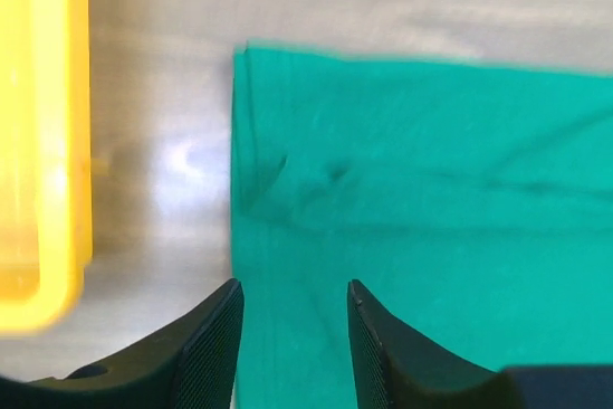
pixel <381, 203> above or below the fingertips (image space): above
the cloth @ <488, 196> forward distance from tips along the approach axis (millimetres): 85
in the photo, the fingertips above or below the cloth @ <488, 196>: below
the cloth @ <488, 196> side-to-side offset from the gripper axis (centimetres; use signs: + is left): -10.3
